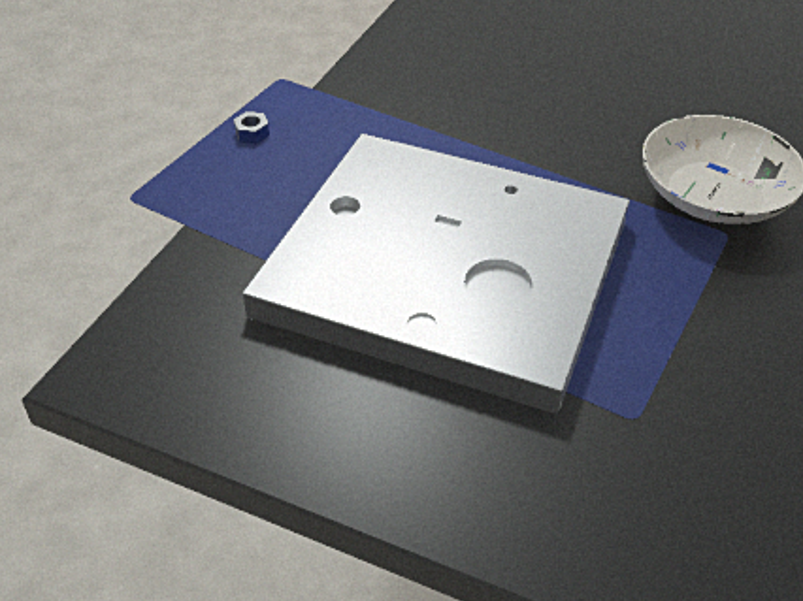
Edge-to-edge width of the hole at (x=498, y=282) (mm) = 46
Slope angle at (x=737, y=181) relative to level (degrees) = 1
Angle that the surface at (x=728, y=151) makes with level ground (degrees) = 39
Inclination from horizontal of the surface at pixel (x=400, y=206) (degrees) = 0
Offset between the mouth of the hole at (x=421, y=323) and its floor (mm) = 3
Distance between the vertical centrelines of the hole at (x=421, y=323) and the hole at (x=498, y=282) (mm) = 64
